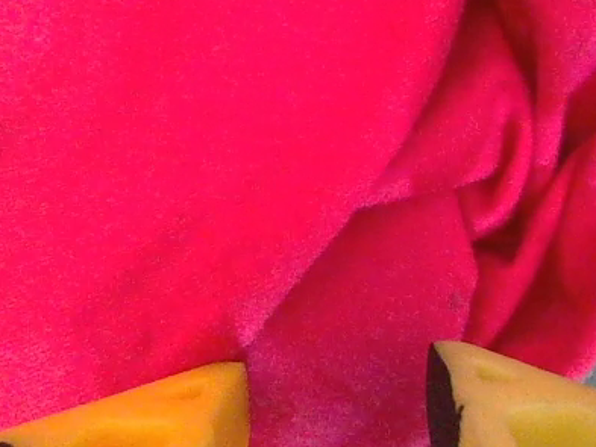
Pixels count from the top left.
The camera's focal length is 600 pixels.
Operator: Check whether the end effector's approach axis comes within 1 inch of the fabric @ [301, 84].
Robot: No.
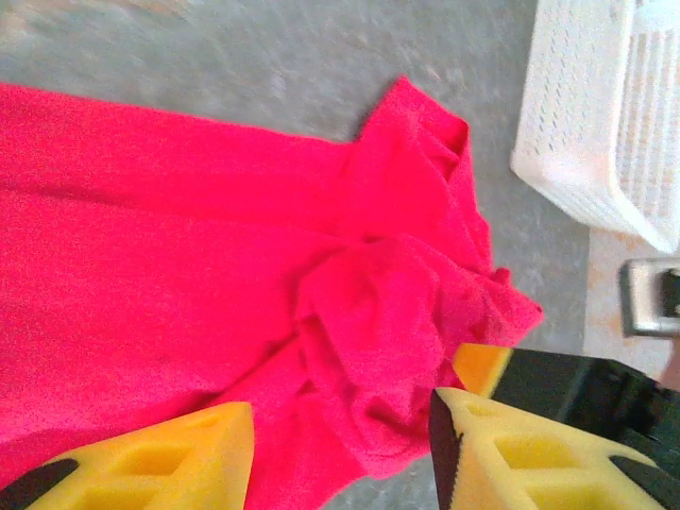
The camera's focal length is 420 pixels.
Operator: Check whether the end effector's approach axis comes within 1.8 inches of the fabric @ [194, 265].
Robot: No.
